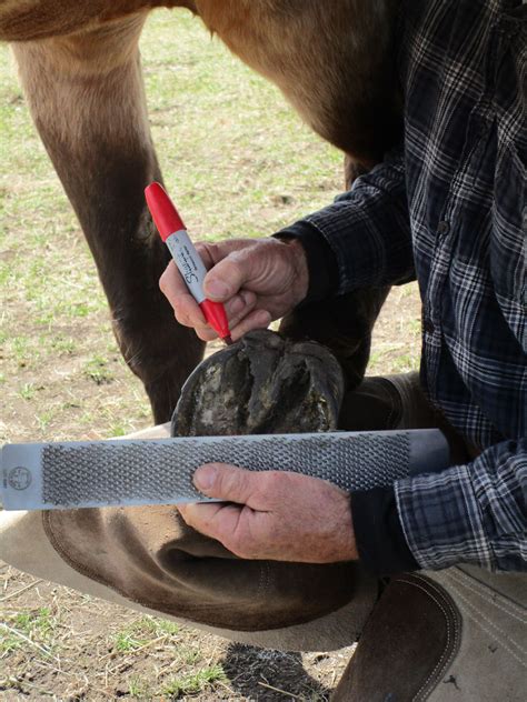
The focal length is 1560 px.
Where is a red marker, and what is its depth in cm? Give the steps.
Location: (185, 257)
Edge pixels: (150, 183), (228, 343)
Span in the image = √((228 − 150)² + (343 − 183)²) = 178 px
Actual span ≈ 14.2 cm
Depth = focal length × actual span / span in the image = 1560 × 14.2 / 178 = 124.4 cm
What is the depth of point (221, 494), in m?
1.093
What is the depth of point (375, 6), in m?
1.335
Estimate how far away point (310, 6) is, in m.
1.332
